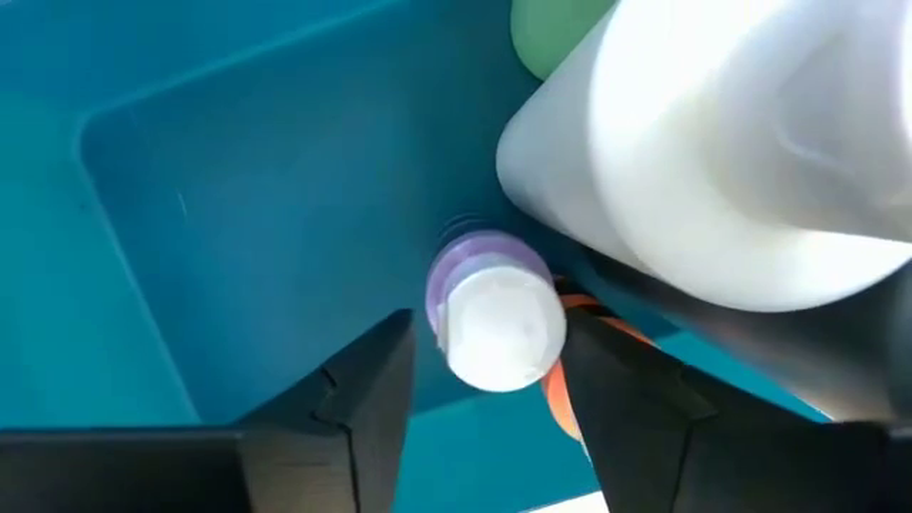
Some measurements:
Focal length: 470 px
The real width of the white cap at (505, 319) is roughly 2.5 cm.
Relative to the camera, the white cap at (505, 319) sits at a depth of 9.3 cm.
